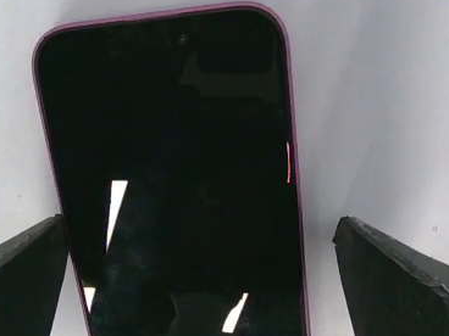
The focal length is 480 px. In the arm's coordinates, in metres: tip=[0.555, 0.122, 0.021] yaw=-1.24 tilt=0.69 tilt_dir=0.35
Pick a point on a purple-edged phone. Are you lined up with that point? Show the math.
Purple-edged phone: at (166, 106)
Going straight down, the gripper lands at: (201, 225)
Error right in the picture ~ -0.010 m
Error up in the picture ~ 0.037 m
Picture right, in the arm's axes = (cos(yaw), sin(yaw)) = (cos(-1.24), sin(-1.24)) = (0.325, -0.946)
Picture up, in the arm's axes = (-sin(yaw), cos(yaw)) = (0.946, 0.325)
Move = error right * picture right + error up * picture up = -0.010 * (0.325, -0.946) + 0.037 * (0.946, 0.325) = (0.032, 0.021) m
Target = tip + move = (0.555, 0.122) + (0.032, 0.021) = (0.587, 0.143) m
Length of the move = sqrt(0.032**2 + 0.021**2) = 0.038 m
Lined up (within 0.02 m)? 0.038 >= 0.02, so no
